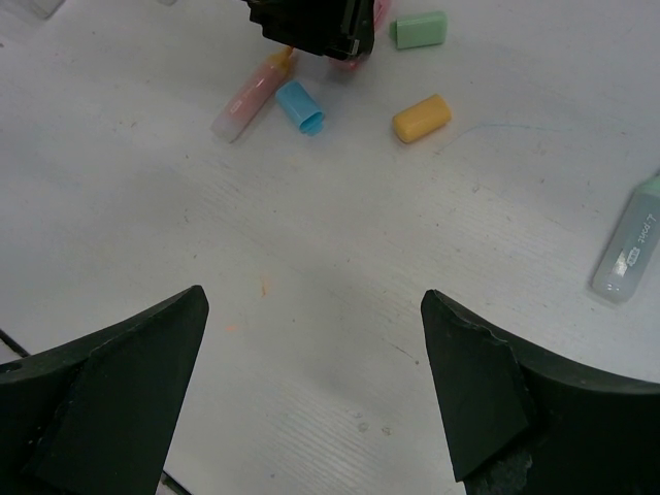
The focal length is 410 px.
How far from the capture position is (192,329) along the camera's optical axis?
13.5 cm

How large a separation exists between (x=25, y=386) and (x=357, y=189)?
10.49 inches

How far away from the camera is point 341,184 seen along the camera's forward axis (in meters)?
0.313

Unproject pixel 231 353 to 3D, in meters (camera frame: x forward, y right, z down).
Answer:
(0.292, -0.071, 0.072)

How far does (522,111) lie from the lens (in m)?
0.306

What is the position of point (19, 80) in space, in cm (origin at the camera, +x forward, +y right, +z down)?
(39.8, -31.0, -17.2)

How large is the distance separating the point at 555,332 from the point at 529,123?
155mm

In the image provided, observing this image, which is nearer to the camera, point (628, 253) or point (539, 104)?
point (628, 253)

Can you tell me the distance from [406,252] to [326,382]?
4.22 inches

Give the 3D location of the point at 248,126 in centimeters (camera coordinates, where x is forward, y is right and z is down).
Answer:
(34.0, -7.0, -10.8)

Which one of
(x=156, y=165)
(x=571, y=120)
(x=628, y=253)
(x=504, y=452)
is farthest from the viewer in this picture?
(x=156, y=165)

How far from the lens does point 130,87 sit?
1.224ft

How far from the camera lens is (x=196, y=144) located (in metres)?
0.344

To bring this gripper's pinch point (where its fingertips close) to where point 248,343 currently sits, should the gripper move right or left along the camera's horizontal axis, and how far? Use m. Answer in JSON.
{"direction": "left", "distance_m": 0.053}

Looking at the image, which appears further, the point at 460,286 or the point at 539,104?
the point at 539,104

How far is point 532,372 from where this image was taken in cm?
7.5

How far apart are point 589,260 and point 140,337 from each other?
11.04 inches

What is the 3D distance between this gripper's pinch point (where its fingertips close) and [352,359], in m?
0.141

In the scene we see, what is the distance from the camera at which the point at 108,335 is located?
0.315 feet

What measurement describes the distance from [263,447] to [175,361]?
7.05 inches

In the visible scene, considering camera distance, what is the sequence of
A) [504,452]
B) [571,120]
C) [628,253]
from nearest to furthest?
[504,452] < [628,253] < [571,120]

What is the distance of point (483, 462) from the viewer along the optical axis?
3.64 inches

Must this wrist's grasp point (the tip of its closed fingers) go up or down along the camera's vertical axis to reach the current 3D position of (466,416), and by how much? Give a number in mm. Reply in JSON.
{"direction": "down", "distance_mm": 25}

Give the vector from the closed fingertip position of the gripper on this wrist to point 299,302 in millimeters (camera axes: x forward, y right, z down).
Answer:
(144, -16, 19)

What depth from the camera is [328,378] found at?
0.276 metres

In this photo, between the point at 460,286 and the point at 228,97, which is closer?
the point at 460,286

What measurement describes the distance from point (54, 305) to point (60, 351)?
29.0cm
